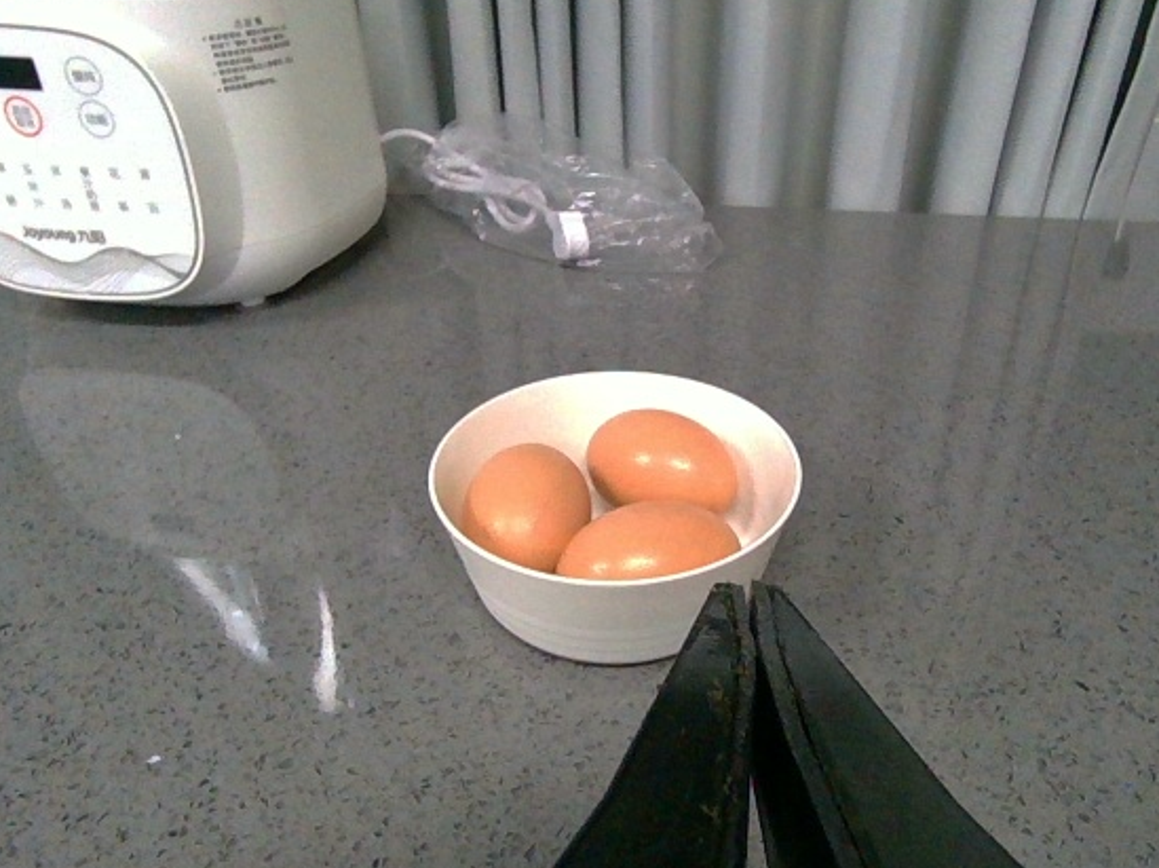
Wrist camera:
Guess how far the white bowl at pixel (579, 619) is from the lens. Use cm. 23.4 centimeters
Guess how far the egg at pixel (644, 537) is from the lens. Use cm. 24.4 centimeters
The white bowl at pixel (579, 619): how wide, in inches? 4.3 inches
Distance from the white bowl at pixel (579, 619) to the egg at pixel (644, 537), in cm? 3.0 centimeters
